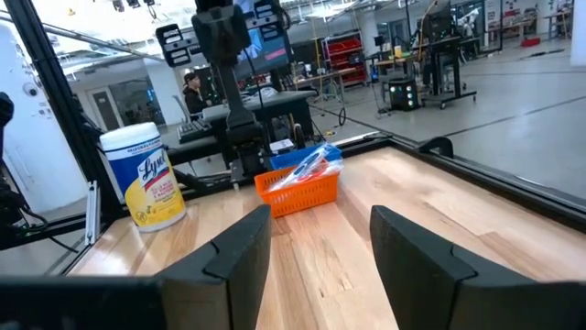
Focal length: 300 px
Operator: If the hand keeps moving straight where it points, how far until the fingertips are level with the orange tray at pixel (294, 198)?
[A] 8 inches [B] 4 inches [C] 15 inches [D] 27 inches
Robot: C
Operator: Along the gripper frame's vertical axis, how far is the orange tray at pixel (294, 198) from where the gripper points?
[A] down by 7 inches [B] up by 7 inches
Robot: A
